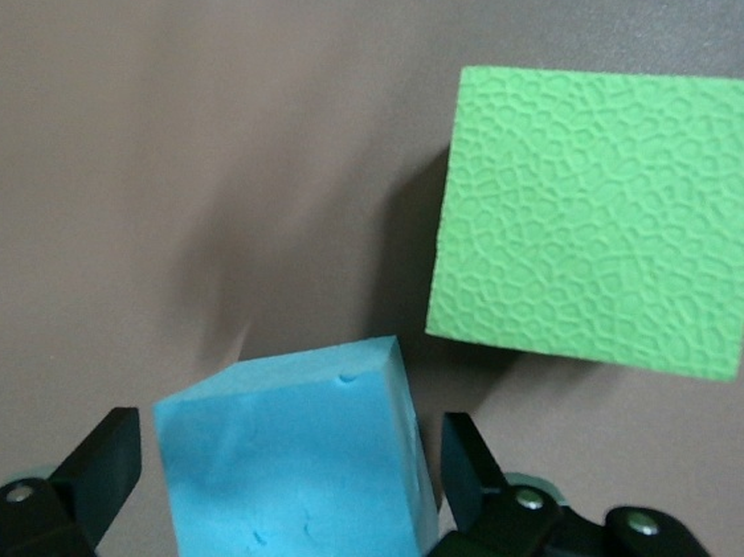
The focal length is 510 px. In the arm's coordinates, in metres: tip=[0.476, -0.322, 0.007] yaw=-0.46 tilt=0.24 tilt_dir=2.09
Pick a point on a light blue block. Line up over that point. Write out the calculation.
Light blue block: pixel (291, 451)
Where the gripper would land: (292, 439)
Error right in the picture ≈ 0.013 m
Error up in the picture ≈ 0.013 m (measured parallel to the ground, though from here the point appears below the landing spot)
Picture right, in the arm's axes = (cos(yaw), sin(yaw)) = (cos(-0.46), sin(-0.46)) = (0.896, -0.444)
Picture up, in the arm's axes = (-sin(yaw), cos(yaw)) = (0.444, 0.896)
Move = error right × picture right + error up × picture up = 0.013 × (0.896, -0.444) + 0.013 × (0.444, 0.896) = (0.017, 0.006) m
Target = tip + move = (0.476, -0.322) + (0.017, 0.006) = (0.493, -0.316) m
Length of the move = √(0.017² + 0.006²) = 0.018 m
Lined up before the move (within 0.02 m)? 0.018 < 0.02, so yes
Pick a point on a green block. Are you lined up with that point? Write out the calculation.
Green block: pixel (592, 229)
Where the gripper would land: (292, 439)
Error right in the picture ≈ 0.079 m
Error up in the picture ≈ 0.061 m
Picture right, in the arm's axes = (cos(yaw), sin(yaw)) = (cos(-0.46), sin(-0.46)) = (0.896, -0.444)
Picture up, in the arm's axes = (-sin(yaw), cos(yaw)) = (0.444, 0.896)
Move = error right × picture right + error up × picture up = 0.079 × (0.896, -0.444) + 0.061 × (0.444, 0.896) = (0.098, 0.020) m
Target = tip + move = (0.476, -0.322) + (0.098, 0.020) = (0.574, -0.302) m
Length of the move = √(0.098² + 0.020²) = 0.100 m
Lined up (within 0.02 m)? 0.100 ≥ 0.02, so no
